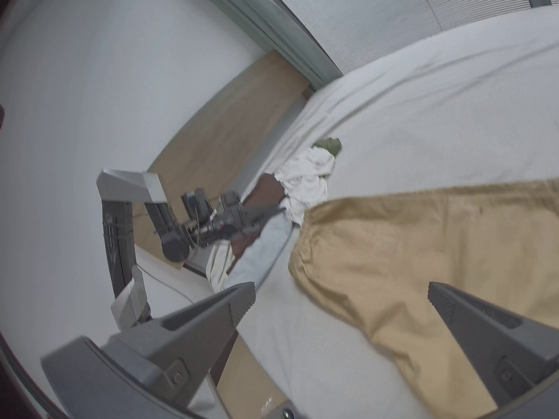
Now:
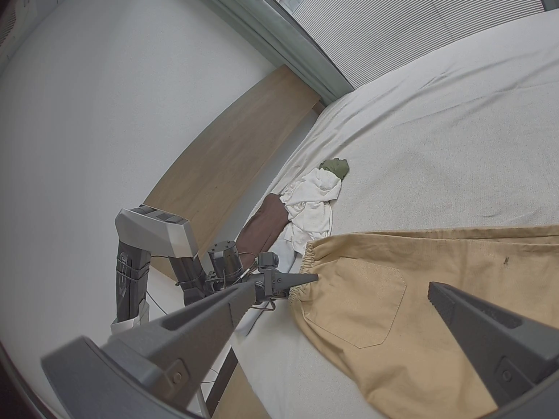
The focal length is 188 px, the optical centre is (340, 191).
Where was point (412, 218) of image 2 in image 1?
[400, 183]
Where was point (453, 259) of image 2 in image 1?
[437, 211]
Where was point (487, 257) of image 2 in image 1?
[465, 208]
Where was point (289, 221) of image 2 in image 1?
[286, 195]
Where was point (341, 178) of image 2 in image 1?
[334, 155]
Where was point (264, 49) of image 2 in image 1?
[254, 34]
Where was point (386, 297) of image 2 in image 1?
[381, 248]
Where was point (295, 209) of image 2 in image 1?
[291, 184]
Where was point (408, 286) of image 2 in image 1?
[400, 238]
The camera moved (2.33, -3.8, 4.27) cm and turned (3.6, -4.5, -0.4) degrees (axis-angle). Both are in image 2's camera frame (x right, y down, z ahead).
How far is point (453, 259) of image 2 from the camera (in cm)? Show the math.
Same point in image 1: (437, 211)
Lens distortion: too large to triangulate
Depth ≈ 21.0 cm
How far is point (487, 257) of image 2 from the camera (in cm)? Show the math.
Same point in image 1: (465, 208)
Lens distortion: too large to triangulate
Depth ≈ 18.0 cm
